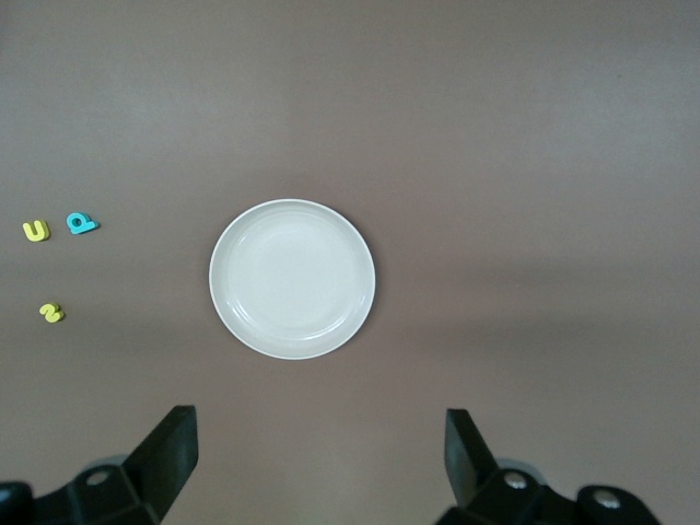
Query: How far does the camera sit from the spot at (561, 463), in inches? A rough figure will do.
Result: 23 inches.
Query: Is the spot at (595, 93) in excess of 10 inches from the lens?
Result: Yes.
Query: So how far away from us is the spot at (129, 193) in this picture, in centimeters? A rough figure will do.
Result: 51 centimeters.
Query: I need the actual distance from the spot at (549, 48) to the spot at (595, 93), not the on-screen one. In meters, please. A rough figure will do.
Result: 0.07 meters.
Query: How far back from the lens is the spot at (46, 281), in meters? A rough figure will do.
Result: 0.54 meters.
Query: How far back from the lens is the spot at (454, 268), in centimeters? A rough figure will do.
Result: 53 centimeters.
